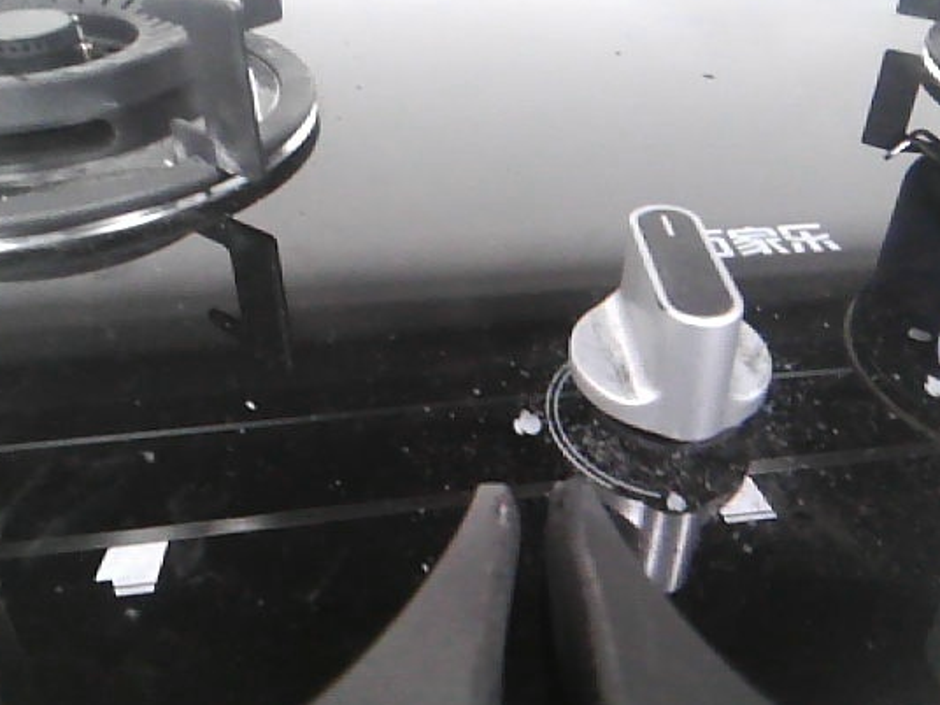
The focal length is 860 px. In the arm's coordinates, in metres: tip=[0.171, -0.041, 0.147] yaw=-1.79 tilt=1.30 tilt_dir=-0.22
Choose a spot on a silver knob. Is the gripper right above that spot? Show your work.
Silver knob: pixel (665, 355)
Spot straight below the gripper: (526, 699)
Gap right in the picture ≈ 0.026 m
Gap up in the picture ≈ 0.051 m
Picture right, in the arm's axes = (cos(yaw), sin(yaw)) = (cos(-1.79), sin(-1.79)) = (-0.217, -0.976)
Picture up, in the arm's axes = (-sin(yaw), cos(yaw)) = (0.976, -0.217)
Move = gap right × picture right + gap up × picture up = 0.026 × (-0.217, -0.976) + 0.051 × (0.976, -0.217) = (0.044, -0.036) m
Target = tip + move = (0.171, -0.041) + (0.044, -0.036) = (0.215, -0.077) m
Distance to move = √(0.044² + (-0.036)²) = 0.057 m
Lined up (within 0.02 m)? 0.057 ≥ 0.02, so no
